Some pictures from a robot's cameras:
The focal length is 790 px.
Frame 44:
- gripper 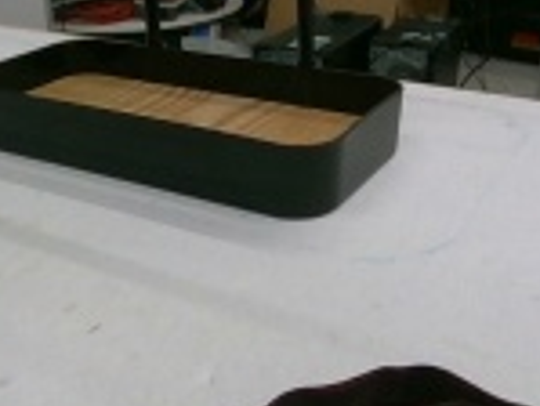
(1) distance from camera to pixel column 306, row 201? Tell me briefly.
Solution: Approximately 0.297m.
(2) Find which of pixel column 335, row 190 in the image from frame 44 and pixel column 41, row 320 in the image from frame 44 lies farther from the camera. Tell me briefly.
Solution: Pixel column 335, row 190 in the image from frame 44 is the farther one.
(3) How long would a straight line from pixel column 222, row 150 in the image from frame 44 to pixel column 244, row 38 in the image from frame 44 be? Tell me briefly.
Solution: The distance is about 2.896m.
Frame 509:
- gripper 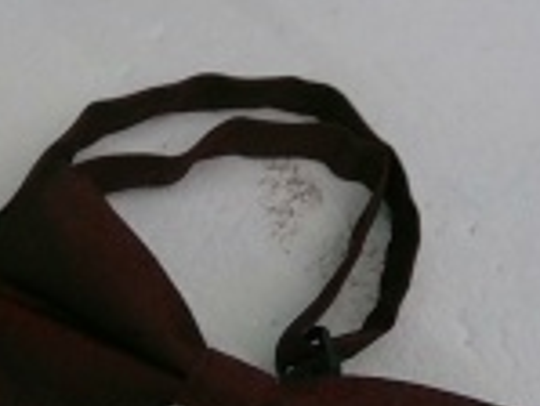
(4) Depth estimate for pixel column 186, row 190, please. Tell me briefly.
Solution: I'd estimate 0.211m.
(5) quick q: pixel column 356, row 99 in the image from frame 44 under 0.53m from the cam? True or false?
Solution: True.
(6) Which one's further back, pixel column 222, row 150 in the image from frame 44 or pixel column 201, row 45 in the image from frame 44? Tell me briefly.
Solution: Pixel column 201, row 45 in the image from frame 44 lies farther out.
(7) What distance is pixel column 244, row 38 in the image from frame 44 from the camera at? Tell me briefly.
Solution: About 3.125m.
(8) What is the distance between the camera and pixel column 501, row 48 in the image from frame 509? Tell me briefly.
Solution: The depth is 0.269m.
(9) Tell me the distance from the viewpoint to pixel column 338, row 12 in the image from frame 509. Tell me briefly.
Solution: 0.264m, roughly.
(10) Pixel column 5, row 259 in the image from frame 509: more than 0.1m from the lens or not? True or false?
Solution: True.
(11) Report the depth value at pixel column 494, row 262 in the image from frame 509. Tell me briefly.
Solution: Roughly 0.217m from the viewpoint.
